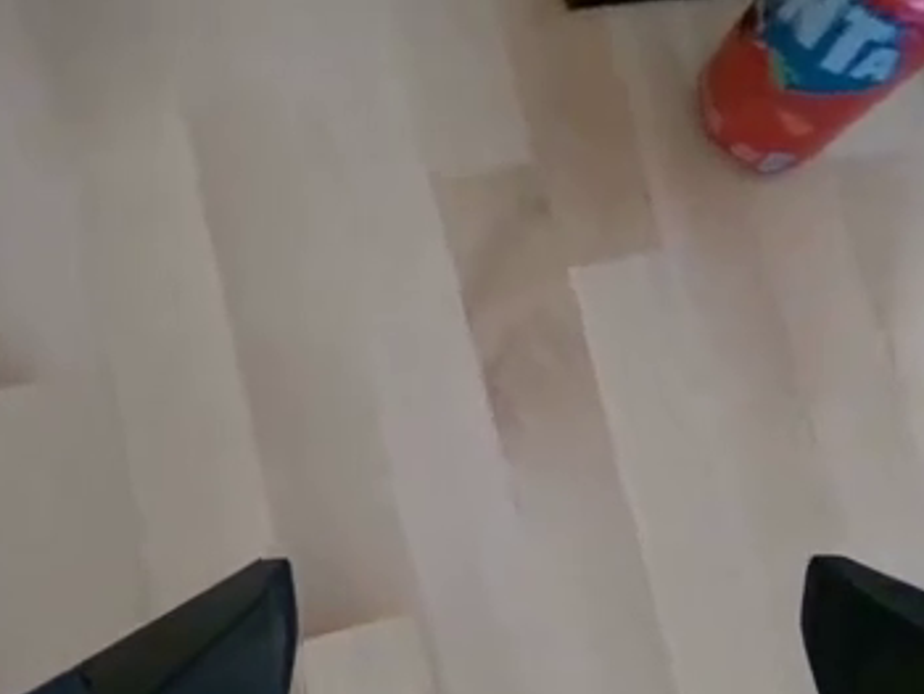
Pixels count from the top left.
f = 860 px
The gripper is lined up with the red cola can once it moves 0.12 m right and 0.09 m up.
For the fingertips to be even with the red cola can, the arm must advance 0.25 m.
